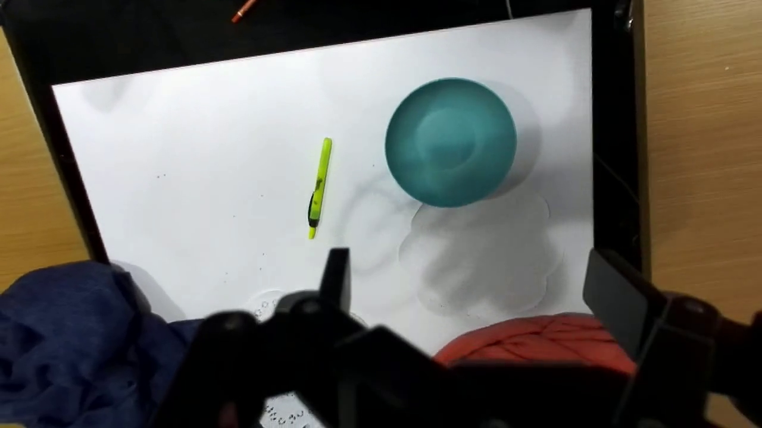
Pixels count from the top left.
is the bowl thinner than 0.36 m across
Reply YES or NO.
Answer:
YES
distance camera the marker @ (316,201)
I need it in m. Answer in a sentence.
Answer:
From the viewpoint of this photo, the marker @ (316,201) is 0.660 m away.
